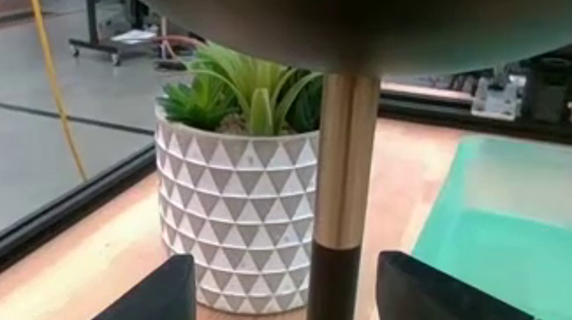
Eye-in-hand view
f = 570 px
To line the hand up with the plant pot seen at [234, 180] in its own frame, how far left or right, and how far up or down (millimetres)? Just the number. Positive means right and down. -8, 69
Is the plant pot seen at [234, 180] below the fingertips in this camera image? no
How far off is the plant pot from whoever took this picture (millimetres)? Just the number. 347
